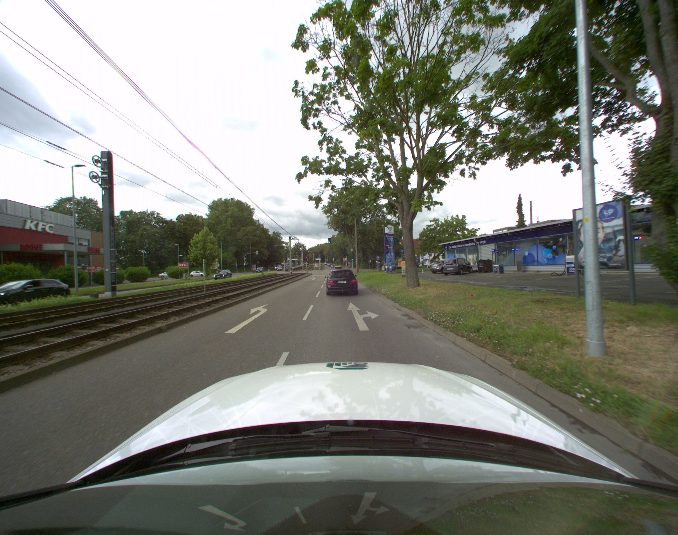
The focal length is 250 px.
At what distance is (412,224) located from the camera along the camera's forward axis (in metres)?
12.8

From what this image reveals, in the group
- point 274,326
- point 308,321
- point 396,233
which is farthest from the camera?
point 396,233

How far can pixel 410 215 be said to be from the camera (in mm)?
12417

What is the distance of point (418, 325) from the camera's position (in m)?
6.68

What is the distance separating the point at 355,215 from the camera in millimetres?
17258

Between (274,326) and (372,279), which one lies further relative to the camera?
(372,279)

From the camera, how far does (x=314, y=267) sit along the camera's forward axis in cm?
7580

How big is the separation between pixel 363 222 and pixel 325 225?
6451 mm

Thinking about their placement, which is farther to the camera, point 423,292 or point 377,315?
point 423,292

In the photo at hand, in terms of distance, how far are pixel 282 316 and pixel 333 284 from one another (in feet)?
17.0

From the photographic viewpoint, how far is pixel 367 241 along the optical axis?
47561 millimetres

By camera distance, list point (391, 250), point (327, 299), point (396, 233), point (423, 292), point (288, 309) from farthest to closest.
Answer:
1. point (396, 233)
2. point (391, 250)
3. point (327, 299)
4. point (423, 292)
5. point (288, 309)

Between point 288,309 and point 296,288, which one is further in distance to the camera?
point 296,288

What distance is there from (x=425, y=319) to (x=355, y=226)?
1361 inches

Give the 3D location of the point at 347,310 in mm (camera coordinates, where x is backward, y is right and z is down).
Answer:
(-9037, 130, 1572)

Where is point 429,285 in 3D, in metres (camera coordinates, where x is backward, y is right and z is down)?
(-12.69, 4.27, 0.94)

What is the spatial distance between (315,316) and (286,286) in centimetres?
1247

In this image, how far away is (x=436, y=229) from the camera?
153 feet

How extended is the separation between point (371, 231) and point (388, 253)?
4.36 metres

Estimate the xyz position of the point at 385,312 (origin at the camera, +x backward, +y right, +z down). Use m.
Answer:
(-8.42, 1.39, 1.53)

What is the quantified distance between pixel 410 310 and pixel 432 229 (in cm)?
4401

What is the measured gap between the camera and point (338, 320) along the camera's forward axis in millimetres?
7457

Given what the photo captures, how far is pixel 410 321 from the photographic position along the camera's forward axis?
278 inches
